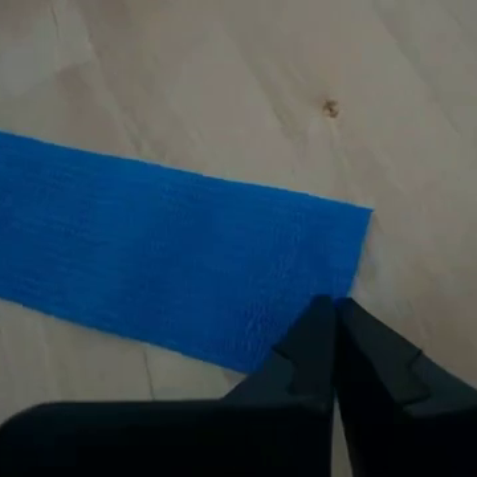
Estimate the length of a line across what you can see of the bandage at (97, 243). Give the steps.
Actual size ≈ 5.2 cm
Opposite edges: (79, 324), (117, 156)
Size in the image = √((117 − 79)² + (324 − 156)²) = 172 px
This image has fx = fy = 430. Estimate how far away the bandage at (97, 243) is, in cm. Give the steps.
Distance from the camera = focal length × actual size ÷ size in the image = 430 × 5.2 ÷ 172 = 13.0 cm
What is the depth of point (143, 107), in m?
0.138
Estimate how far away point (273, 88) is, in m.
0.133
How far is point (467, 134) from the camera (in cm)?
12.1
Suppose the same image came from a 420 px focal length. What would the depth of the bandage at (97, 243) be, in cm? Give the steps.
Distance from the camera = focal length × actual size ÷ size in the image = 420 × 5.2 ÷ 172 = 12.7 cm
